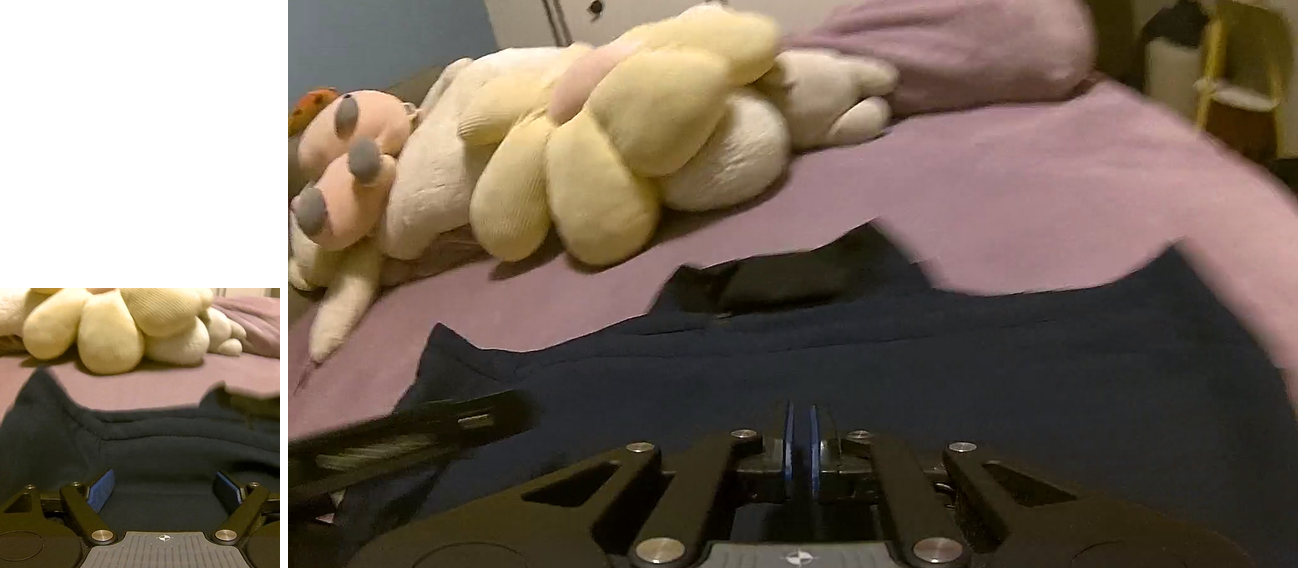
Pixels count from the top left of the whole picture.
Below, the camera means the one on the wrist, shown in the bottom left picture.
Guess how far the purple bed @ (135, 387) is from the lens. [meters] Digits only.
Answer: 0.372
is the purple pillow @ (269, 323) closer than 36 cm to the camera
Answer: Nope
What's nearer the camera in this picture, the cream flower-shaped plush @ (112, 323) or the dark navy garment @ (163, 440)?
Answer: dark navy garment
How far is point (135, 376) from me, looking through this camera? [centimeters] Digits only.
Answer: 41.0
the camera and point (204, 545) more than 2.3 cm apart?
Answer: Yep
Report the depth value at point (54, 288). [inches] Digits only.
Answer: 16.8
